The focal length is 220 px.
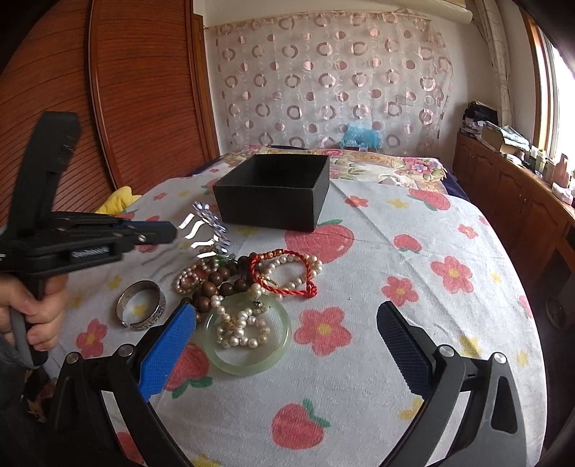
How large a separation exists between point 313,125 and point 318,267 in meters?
2.046

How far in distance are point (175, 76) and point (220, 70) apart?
3.818ft

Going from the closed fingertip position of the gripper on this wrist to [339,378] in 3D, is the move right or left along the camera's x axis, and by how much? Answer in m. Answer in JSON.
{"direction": "right", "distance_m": 0.035}

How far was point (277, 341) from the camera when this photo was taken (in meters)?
0.159

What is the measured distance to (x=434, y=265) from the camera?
0.200 m

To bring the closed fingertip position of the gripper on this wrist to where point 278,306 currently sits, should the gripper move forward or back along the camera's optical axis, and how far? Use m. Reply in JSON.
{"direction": "forward", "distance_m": 0.043}

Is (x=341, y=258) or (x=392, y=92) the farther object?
(x=392, y=92)

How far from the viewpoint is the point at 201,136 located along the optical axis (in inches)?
49.04

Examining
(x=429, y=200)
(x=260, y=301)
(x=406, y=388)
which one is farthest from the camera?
(x=429, y=200)

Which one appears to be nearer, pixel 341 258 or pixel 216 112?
pixel 341 258

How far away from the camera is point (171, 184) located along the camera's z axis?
0.452m

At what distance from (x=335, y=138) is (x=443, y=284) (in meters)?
2.063

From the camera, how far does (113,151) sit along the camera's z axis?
67.2cm

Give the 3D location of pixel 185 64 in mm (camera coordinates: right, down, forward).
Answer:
(-601, -1059, 898)

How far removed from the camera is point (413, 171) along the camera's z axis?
1098mm

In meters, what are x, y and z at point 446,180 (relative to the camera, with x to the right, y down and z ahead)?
(0.903, -0.349, 0.976)

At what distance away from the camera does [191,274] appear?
0.219m

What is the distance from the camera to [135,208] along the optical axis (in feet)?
1.244

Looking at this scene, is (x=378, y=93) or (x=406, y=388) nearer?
(x=406, y=388)

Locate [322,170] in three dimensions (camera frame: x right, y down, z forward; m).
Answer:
(0.046, -0.091, 0.268)

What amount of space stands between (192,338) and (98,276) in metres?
0.199

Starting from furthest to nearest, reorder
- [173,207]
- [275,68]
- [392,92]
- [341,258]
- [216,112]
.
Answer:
1. [216,112]
2. [275,68]
3. [392,92]
4. [173,207]
5. [341,258]

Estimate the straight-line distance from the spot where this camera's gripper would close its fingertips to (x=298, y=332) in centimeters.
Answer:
4.9

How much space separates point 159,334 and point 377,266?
0.198 meters

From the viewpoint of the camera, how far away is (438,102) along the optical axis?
1335mm

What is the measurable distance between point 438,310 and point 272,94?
2213 millimetres

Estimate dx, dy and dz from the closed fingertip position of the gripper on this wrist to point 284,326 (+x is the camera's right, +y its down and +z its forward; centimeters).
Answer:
(-0.3, 2.9, 3.4)
